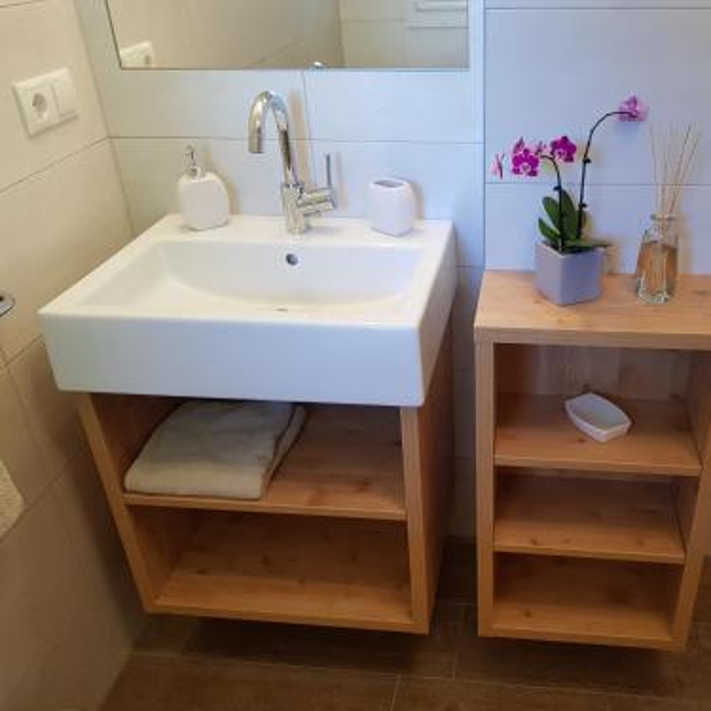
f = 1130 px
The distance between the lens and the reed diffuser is 2.0 m.
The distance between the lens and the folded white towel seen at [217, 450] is 2.1 m.
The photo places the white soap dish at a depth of 2.1 m.
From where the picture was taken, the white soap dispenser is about 2.1 m away.
